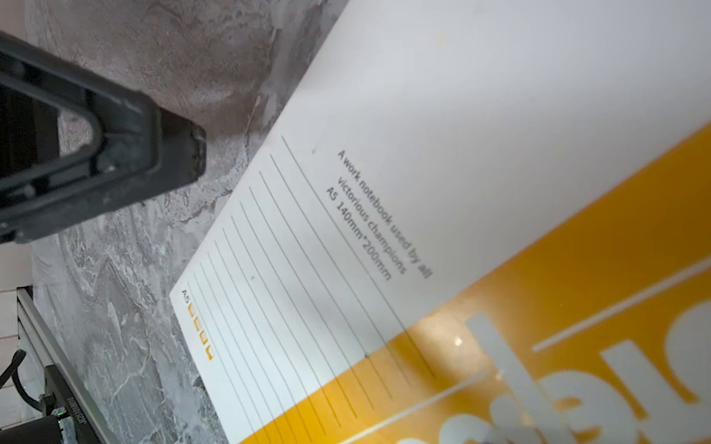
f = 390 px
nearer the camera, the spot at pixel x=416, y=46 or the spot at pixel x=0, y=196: the spot at pixel x=0, y=196
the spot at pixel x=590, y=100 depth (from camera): 9.0 cm
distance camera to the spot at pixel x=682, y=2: 8.2 cm
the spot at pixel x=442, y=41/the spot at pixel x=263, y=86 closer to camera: the spot at pixel x=442, y=41
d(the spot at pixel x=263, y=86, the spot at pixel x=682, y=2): 11.5 cm
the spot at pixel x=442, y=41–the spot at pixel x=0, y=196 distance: 11.3 cm
